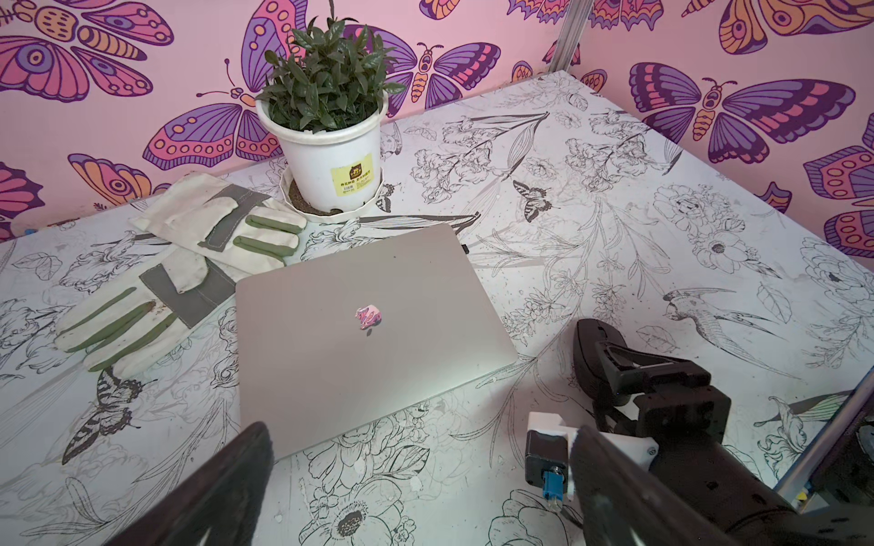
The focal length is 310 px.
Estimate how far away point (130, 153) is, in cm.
46.1
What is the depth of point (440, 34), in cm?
58.4
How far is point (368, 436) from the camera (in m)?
0.316
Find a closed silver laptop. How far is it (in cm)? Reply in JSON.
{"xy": [360, 369], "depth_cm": 34.7}
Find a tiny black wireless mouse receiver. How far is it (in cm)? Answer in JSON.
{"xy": [465, 248], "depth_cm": 44.4}
